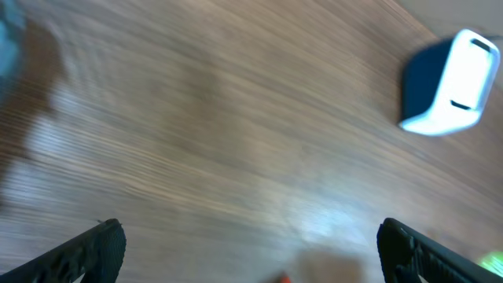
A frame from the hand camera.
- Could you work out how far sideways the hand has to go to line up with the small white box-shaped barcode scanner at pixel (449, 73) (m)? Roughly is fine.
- 0.25 metres right
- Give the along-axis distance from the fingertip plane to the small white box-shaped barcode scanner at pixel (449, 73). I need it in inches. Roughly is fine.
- 10 inches
